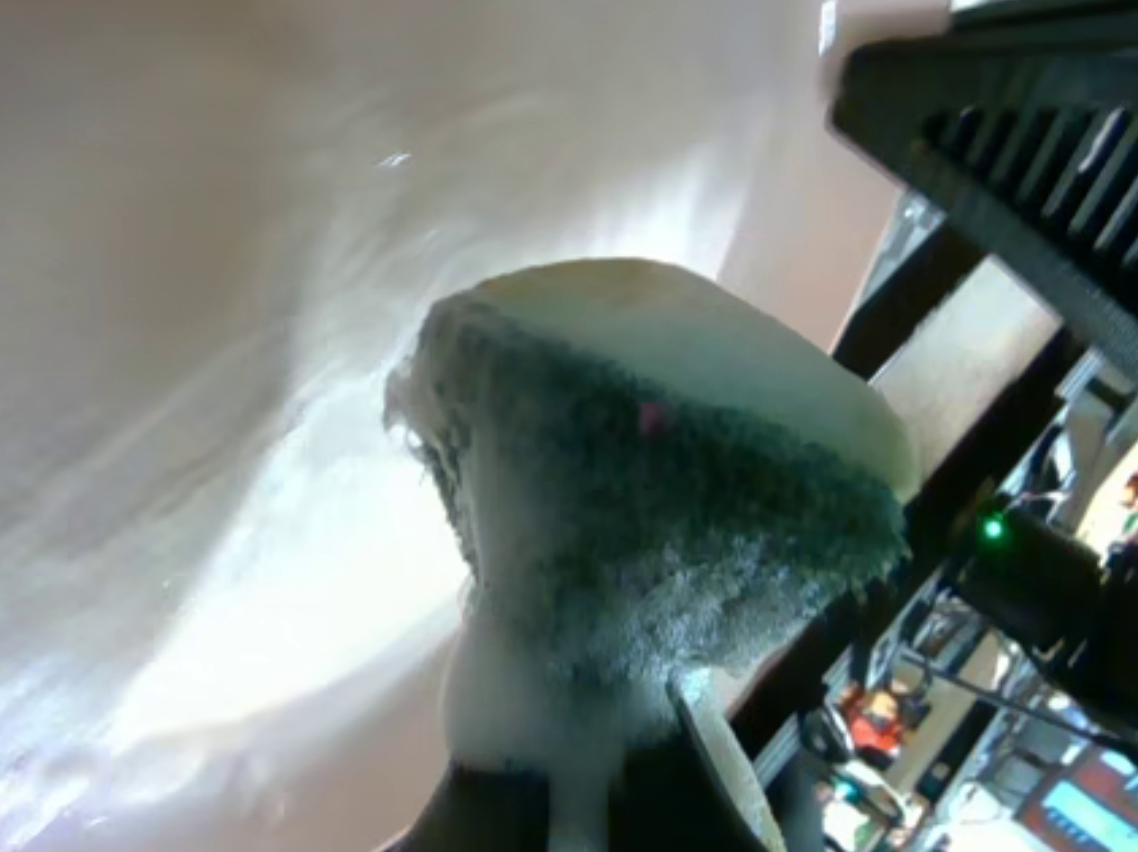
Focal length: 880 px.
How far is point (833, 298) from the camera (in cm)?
25.7
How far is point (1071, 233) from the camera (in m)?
0.14
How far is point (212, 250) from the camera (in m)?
0.11
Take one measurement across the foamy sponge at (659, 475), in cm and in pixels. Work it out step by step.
Physical size: about 4.2 cm
Opposite edges: (620, 261), (695, 668)
Size in pixels = sqrt((695 - 620)^2 + (668 - 261)^2) = 414 px
